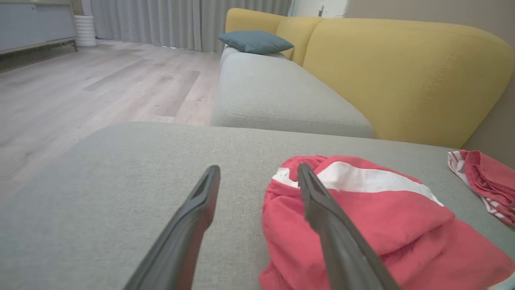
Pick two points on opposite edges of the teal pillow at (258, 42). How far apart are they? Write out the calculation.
Real span ~ 55.6 cm
Edge pixels: (223, 42), (289, 42)
Span in pixels = 289 - 223 = 66 px
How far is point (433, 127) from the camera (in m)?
0.61
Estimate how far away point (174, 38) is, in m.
3.20
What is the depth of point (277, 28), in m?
2.46
